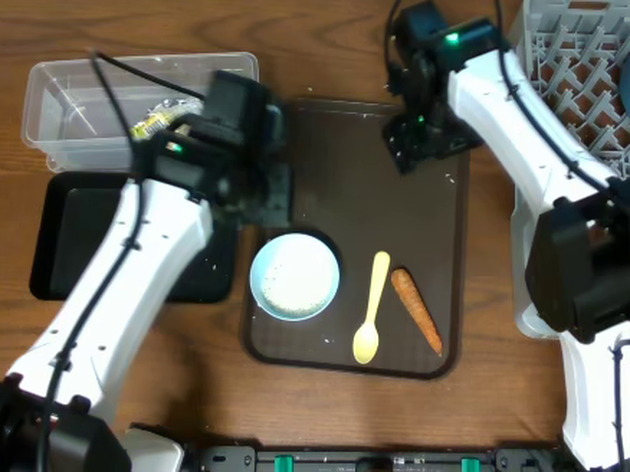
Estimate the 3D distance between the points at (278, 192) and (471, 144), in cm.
26.0
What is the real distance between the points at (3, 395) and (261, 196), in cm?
32.5
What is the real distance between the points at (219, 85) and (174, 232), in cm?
16.2
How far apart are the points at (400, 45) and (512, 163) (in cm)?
23.1
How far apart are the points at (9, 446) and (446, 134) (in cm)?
53.5
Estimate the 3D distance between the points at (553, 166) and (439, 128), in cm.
22.7
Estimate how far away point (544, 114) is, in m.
0.572
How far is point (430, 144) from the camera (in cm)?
79.1
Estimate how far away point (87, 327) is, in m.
0.438
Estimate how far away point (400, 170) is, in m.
0.814
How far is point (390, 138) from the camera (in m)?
0.821
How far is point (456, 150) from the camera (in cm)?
80.6
